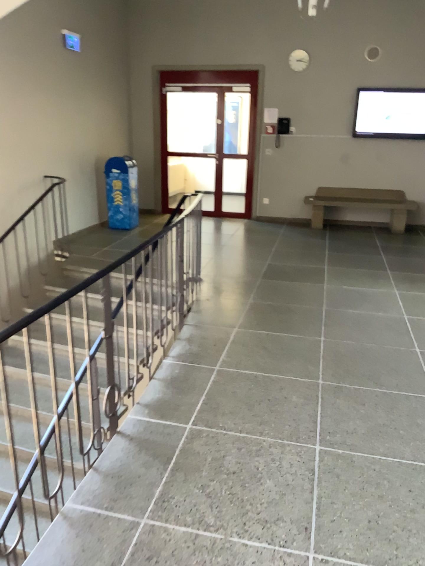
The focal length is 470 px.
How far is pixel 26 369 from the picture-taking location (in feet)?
9.20

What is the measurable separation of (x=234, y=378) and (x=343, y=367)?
0.77 meters

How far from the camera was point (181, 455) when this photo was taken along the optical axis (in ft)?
7.74

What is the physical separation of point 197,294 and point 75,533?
291 cm

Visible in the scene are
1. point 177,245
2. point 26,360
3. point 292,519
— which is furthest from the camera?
point 177,245

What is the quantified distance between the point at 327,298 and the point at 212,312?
1161 mm

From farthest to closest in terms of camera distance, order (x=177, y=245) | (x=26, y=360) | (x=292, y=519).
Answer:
1. (x=177, y=245)
2. (x=26, y=360)
3. (x=292, y=519)

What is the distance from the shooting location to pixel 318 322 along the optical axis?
13.1ft

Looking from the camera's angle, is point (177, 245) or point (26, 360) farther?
point (177, 245)

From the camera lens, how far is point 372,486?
7.13 feet

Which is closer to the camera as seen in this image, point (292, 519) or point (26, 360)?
point (292, 519)

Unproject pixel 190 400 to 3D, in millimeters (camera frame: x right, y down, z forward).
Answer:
(-127, 741, 2846)

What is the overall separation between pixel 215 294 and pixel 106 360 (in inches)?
82.8

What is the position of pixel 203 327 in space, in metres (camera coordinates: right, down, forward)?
(-0.06, 0.41, 3.87)

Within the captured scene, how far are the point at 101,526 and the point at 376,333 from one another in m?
2.61

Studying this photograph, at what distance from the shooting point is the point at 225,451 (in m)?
2.40

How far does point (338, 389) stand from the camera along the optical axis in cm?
298

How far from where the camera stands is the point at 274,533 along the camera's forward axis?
192 centimetres

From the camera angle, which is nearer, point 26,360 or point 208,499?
point 208,499

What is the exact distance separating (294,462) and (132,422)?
2.94 feet

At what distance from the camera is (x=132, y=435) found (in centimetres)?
250

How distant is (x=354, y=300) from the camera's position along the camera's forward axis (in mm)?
4508

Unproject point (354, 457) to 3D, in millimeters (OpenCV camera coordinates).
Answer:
(707, 898, 2354)
